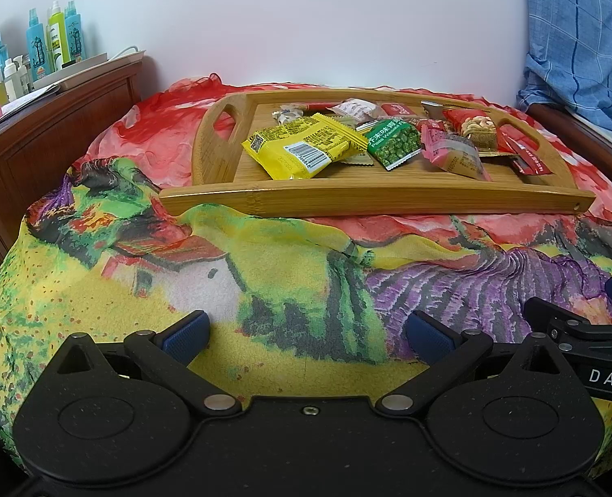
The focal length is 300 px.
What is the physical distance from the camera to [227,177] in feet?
0.707

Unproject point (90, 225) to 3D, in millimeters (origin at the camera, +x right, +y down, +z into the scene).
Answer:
(-182, -18, 208)

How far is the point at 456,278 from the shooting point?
0.164 meters

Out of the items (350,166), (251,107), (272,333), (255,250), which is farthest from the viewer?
(251,107)

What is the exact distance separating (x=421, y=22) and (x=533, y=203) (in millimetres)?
567

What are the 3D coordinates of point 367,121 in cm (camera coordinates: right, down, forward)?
(6.4, -13.1, 28.9)

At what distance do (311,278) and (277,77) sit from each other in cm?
60.3

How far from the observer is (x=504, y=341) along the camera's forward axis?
135 millimetres

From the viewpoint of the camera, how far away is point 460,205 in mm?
192

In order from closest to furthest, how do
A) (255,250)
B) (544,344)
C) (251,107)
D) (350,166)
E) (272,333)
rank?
1. (544,344)
2. (272,333)
3. (255,250)
4. (350,166)
5. (251,107)

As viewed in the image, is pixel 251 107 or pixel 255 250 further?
pixel 251 107

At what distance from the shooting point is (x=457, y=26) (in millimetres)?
492

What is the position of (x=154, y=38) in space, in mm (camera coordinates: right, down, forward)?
(-357, -487, 516)

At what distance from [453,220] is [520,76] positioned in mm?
717

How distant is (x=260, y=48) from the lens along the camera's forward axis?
55.9cm

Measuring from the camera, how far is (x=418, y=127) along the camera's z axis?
267 mm

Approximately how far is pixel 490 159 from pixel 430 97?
16.9cm

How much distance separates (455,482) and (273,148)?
0.217 metres

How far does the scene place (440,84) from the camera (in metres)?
0.599

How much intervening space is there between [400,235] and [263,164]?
0.106m

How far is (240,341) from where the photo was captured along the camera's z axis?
0.467 ft

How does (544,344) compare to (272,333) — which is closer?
(544,344)

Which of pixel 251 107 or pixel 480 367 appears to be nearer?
pixel 480 367
